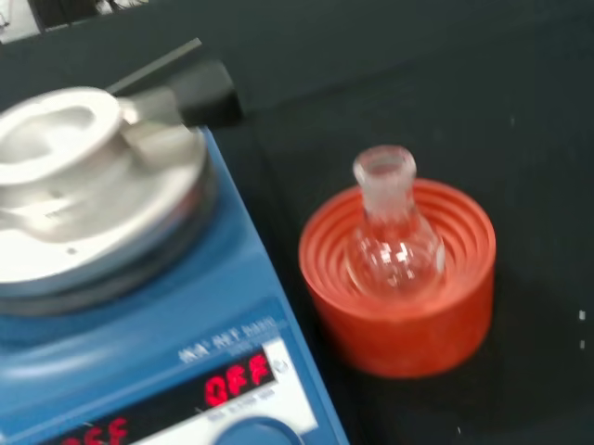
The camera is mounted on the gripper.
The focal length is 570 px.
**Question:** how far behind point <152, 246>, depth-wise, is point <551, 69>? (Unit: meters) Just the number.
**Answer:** 0.18

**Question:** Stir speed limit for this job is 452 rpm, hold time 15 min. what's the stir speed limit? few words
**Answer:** 452 rpm

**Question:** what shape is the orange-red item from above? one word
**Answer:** Round

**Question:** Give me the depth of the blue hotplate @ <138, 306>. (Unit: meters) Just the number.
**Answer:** 0.26

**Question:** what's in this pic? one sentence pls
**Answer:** A small clear glass flask sits in a red-orange ringed stand on a black surface, next to a blue hotplate with a metal piece on top and displays reading OFF.

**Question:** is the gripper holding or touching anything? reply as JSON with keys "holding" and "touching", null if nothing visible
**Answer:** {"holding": null, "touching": null}

